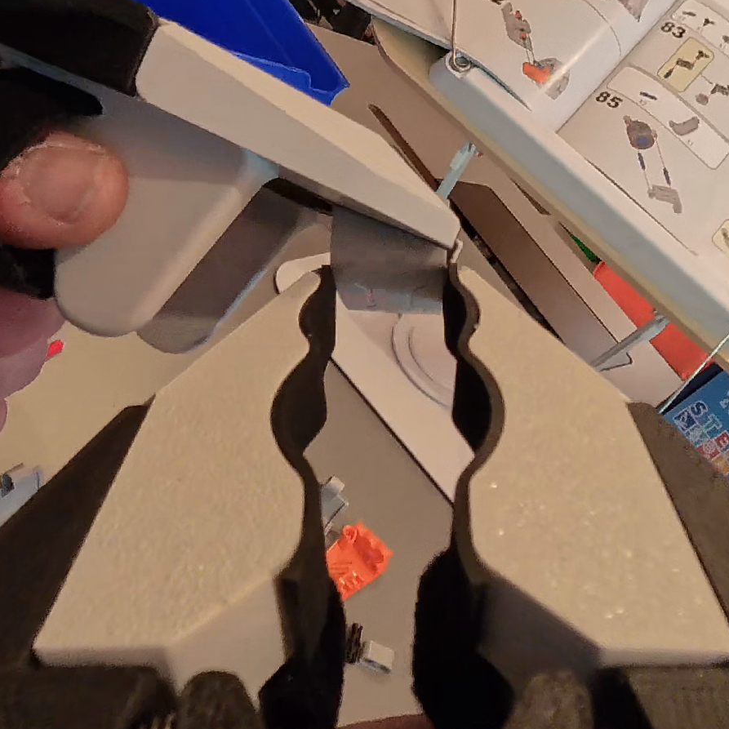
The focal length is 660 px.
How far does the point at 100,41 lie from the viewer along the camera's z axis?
0.377 ft

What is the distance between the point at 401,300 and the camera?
0.462ft

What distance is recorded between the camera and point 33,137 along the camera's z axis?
11.8 centimetres

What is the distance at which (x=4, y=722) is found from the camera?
0.060 meters

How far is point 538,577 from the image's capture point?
0.229ft

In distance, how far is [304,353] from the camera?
0.104m

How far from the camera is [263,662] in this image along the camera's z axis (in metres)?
0.073

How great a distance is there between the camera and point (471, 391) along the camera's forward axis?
104 mm

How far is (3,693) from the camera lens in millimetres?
62
